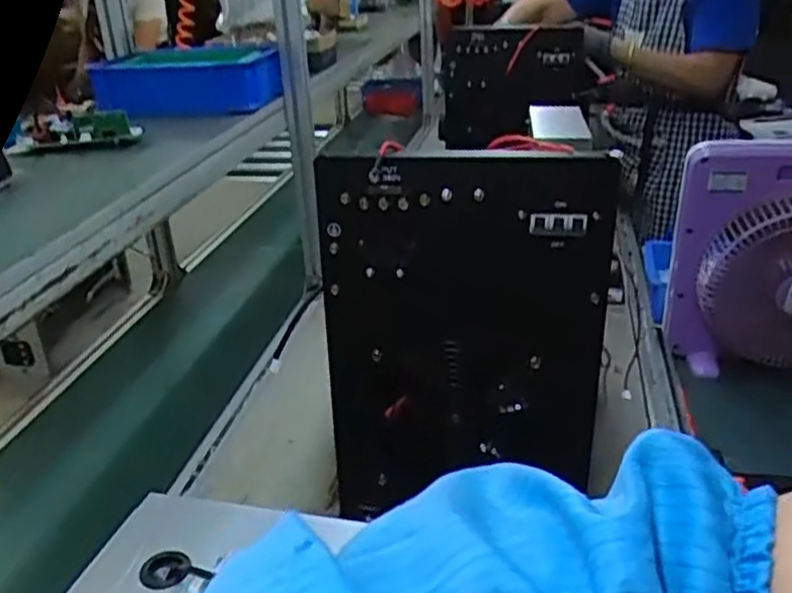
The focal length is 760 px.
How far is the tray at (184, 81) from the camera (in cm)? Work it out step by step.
Edges: (91, 89), (281, 75)
Physical size ≈ 32.5 cm
Apparent size = √((281 - 91)² + (89 - 75)²) = 191 px
Distance = focal length · physical size / apparent size = 760 · 32.5 / 191 = 129.3 cm
